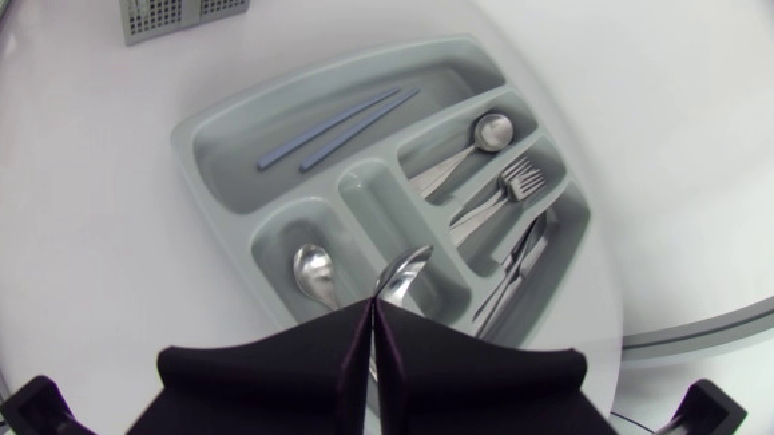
**Is the fork near (520,178)'s pixel column index in the image lower than the spoon near (313,263)'s?**
no

**Suppose the lens is sharp at the distance of the spoon near (313,263). Is the fork near (520,178) blurry from being behind the focus or in front of the focus?**
behind the focus

**Is it untrue that the fork near (520,178) is not right of the spoon near (313,263)?**
yes

